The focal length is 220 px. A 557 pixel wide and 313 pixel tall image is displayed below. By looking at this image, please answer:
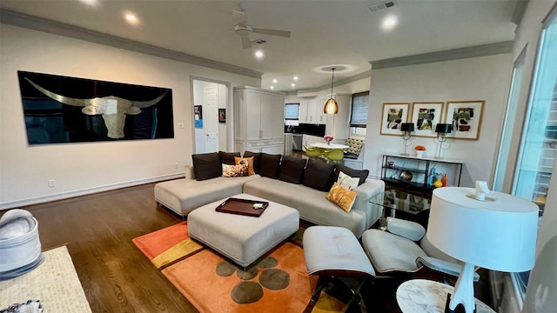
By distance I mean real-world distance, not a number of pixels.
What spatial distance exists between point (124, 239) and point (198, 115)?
5047mm

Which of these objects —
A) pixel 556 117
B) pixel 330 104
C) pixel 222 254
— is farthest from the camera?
pixel 330 104

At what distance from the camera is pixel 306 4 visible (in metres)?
2.71

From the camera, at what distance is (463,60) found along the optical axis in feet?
13.8

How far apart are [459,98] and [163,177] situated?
632 centimetres

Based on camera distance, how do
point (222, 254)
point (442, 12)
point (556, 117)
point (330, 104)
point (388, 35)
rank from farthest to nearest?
point (330, 104) → point (388, 35) → point (442, 12) → point (222, 254) → point (556, 117)

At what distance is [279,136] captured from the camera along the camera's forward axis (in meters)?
7.03

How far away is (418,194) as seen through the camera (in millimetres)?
4355

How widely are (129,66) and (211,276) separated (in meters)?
4.23

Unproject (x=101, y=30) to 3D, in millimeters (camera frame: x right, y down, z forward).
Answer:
(-2962, -2103, 3748)

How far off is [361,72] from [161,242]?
6.29 metres

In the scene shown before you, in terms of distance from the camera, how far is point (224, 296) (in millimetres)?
1895

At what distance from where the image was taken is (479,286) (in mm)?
2100

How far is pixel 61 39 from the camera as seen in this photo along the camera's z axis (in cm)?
353

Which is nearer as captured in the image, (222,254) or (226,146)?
(222,254)

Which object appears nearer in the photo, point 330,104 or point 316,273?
point 316,273

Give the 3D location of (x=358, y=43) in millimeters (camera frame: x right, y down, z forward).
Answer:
(1417, -2006, 3988)

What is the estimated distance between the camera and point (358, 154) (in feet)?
20.0

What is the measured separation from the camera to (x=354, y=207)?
9.43ft

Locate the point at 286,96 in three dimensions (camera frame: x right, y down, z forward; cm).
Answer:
(39, -286, 1058)

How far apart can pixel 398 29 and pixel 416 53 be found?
57.9 inches

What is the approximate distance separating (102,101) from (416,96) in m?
6.13

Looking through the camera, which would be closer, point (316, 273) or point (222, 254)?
point (316, 273)
